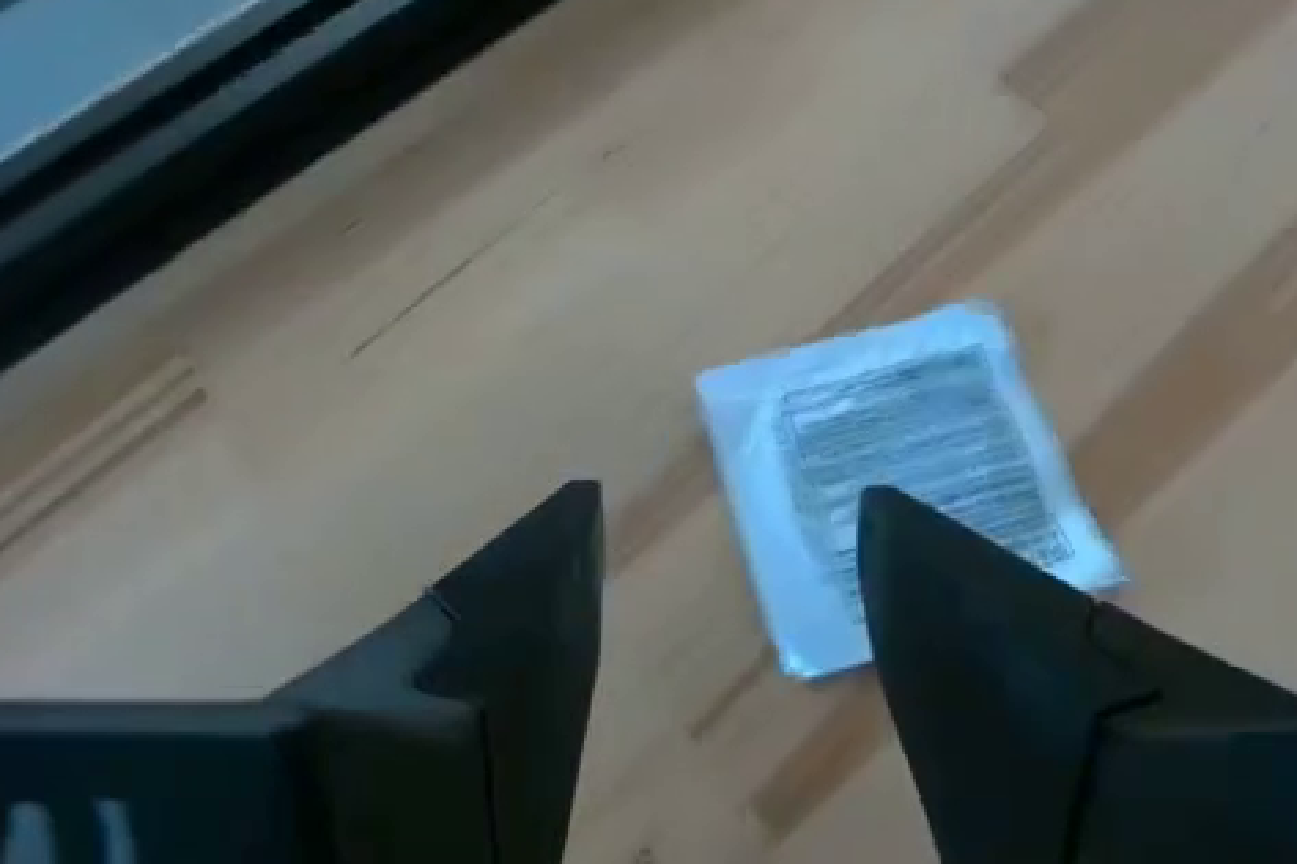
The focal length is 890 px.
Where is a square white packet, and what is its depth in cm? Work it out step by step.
Pixel: (892, 407)
Opposite edges: (740, 532), (1051, 434)
Span in the image = √((1051 − 740)² + (532 − 434)²) = 326 px
True span ≈ 5.6 cm
Depth = focal length × true span / span in the image = 890 × 5.6 / 326 = 15.3 cm
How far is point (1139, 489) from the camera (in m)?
0.150
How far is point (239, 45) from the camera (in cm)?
17.8
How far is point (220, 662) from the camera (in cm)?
14.7
